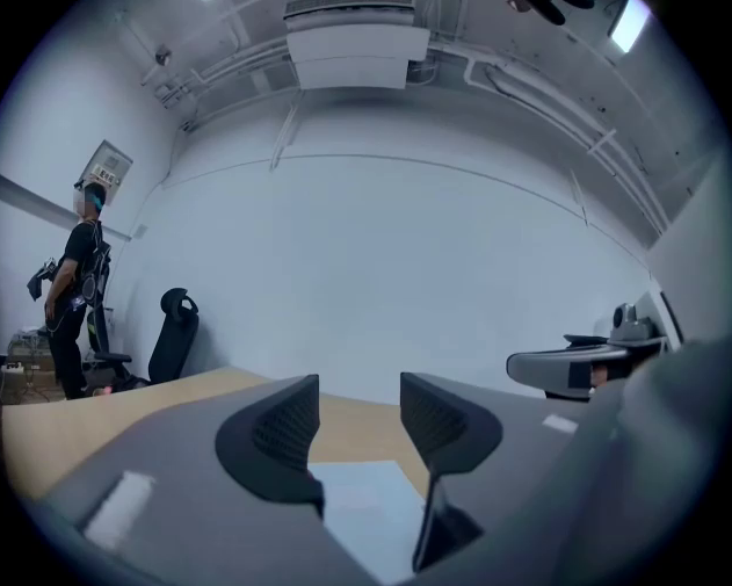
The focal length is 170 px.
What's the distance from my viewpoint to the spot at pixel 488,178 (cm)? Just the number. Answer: 91.8
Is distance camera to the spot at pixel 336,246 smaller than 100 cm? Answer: Yes
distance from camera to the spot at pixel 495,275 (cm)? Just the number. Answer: 81.4
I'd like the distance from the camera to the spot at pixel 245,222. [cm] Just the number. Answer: 90.6
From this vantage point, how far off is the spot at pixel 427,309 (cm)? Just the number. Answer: 80.1
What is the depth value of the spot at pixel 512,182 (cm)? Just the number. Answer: 90.8
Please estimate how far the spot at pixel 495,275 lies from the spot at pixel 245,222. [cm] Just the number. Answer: 148.4
